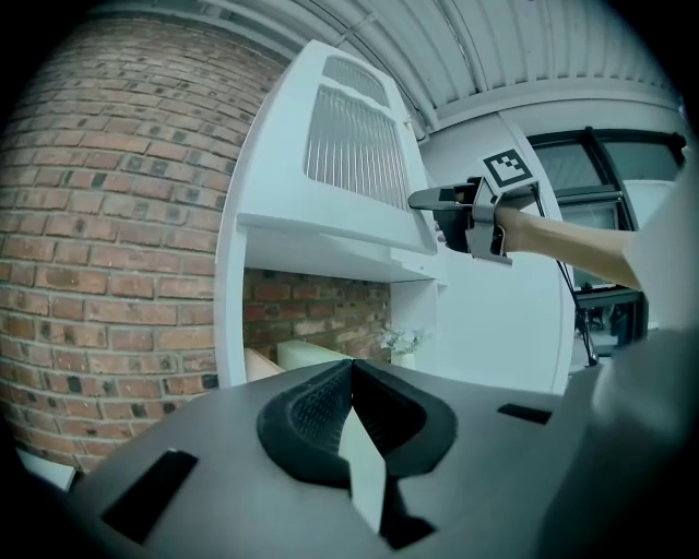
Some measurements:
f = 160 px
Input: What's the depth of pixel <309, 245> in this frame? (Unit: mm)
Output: 224 mm.
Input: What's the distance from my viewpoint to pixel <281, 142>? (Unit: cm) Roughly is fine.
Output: 15 cm.
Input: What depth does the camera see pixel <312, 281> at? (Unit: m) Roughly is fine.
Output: 0.55 m.
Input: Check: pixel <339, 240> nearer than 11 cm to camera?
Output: No.
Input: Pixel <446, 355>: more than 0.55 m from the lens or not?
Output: Yes.
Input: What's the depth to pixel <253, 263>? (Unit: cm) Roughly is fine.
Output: 33 cm.
